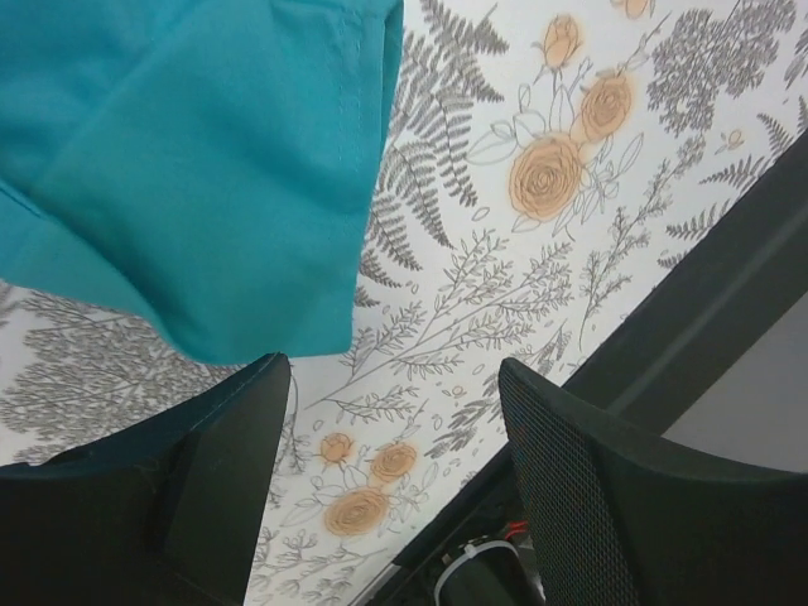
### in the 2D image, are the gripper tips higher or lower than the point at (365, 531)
In the 2D image, the gripper tips appear higher than the point at (365, 531).

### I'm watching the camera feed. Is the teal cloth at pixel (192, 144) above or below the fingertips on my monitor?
In the picture, the teal cloth at pixel (192, 144) is above the fingertips.

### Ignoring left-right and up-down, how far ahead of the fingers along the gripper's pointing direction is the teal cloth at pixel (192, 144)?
The along-axis distance from the fingertips to the teal cloth at pixel (192, 144) works out to 7.0 cm.

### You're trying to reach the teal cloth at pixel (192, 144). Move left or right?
In the photo, the teal cloth at pixel (192, 144) is found to the left of the gripper.

